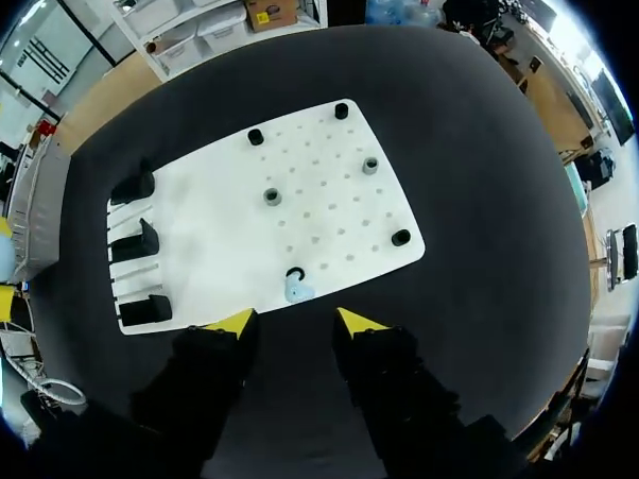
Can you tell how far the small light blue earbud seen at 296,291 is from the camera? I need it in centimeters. 12.7 centimeters.
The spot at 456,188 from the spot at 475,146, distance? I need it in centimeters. 6.7 centimeters
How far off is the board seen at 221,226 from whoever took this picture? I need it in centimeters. I'd estimate 16.7 centimeters.
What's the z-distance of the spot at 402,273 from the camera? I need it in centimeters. It's about 16.4 centimeters away.
